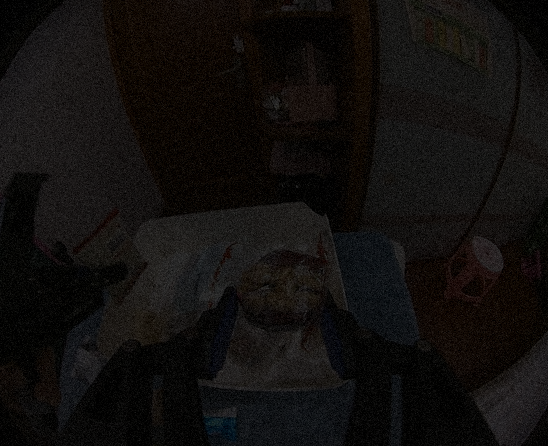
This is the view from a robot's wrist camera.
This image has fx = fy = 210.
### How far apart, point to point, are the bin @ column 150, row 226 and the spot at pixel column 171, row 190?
1.353 m

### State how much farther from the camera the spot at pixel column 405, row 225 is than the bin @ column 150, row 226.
0.503 m

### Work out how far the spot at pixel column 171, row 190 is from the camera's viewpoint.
1.519 m

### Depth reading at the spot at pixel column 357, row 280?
0.298 m

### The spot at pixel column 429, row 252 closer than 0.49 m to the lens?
no

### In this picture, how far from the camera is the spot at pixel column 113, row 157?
0.970 m

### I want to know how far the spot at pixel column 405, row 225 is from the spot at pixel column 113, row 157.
1.627 m

